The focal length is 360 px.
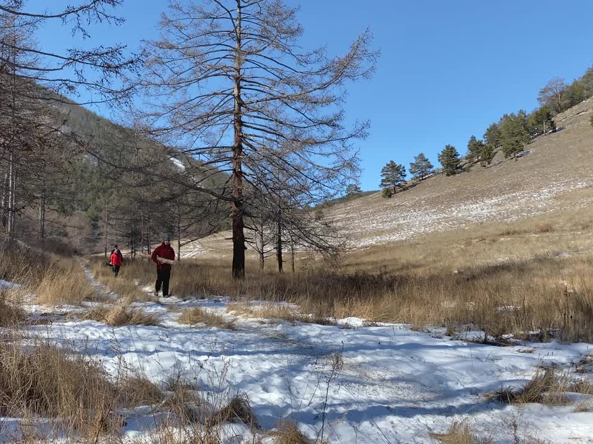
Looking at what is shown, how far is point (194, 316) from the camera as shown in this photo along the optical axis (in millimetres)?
5250

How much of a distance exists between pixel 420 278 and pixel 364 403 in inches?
330

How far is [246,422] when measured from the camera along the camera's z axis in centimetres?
233

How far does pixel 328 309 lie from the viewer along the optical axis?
20.4ft

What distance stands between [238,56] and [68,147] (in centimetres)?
553

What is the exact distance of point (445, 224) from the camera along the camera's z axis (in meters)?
36.8

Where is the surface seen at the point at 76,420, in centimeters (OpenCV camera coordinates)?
(-128, 116, 196)

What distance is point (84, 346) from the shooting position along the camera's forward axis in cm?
339

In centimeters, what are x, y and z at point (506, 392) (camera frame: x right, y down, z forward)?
(157, 129, 291)

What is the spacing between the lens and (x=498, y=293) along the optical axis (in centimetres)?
751

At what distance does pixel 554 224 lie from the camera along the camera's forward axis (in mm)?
25129

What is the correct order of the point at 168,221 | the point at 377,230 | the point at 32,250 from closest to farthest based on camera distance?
1. the point at 168,221
2. the point at 32,250
3. the point at 377,230

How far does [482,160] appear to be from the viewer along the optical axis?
223 feet

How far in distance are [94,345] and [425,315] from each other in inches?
181

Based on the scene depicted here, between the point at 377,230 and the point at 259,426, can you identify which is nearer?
the point at 259,426

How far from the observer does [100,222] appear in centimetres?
4897

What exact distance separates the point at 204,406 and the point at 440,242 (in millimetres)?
25832

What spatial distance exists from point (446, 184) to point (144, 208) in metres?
59.4

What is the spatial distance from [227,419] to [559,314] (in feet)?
16.6

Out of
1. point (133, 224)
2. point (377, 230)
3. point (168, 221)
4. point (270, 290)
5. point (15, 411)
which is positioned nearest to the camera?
point (15, 411)

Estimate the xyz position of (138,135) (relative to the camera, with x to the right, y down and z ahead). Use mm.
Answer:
(-4076, -2228, 8824)

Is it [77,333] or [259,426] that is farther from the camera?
[77,333]

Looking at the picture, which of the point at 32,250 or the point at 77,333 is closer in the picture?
the point at 77,333
